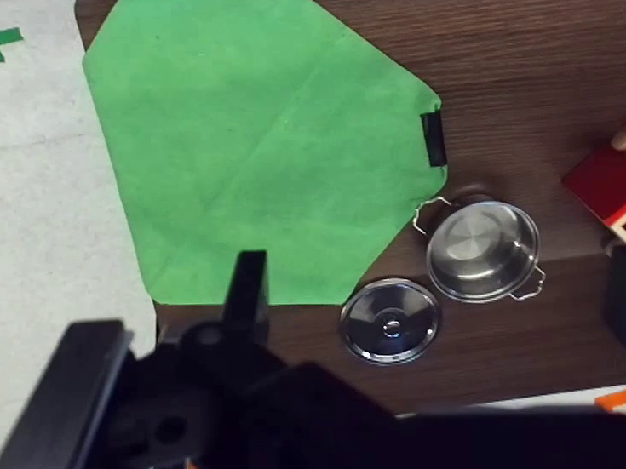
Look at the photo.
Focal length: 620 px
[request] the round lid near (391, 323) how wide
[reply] That'd be about 9.3cm.
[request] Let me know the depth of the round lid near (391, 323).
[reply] Estimated at 57.6cm.
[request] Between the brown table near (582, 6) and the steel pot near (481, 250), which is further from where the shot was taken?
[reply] The steel pot, I'd say.
